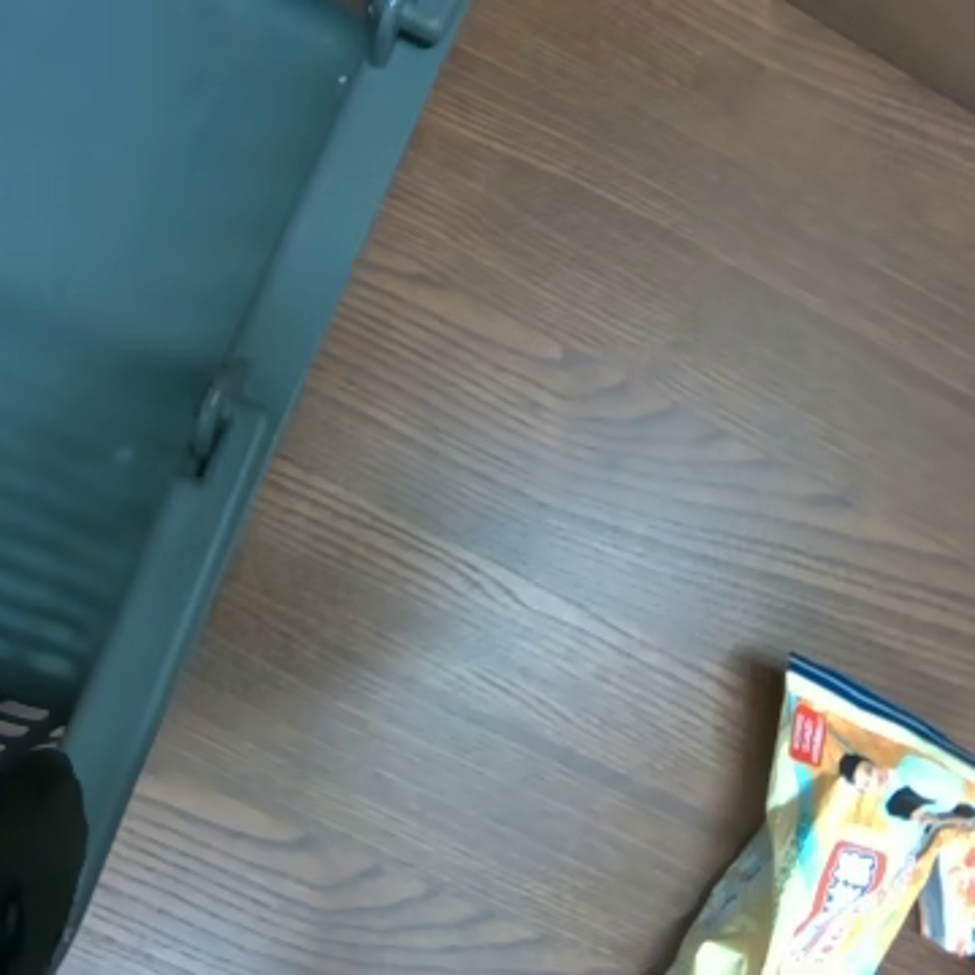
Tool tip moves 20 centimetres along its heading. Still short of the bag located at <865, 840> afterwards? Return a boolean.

true

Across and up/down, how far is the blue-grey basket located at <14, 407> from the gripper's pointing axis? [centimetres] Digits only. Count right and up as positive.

(-23.7, -7.0)

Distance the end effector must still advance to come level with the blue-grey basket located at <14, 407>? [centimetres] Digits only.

30.5

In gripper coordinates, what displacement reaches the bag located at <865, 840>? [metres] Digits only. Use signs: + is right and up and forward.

(0.163, -0.268, 0.237)

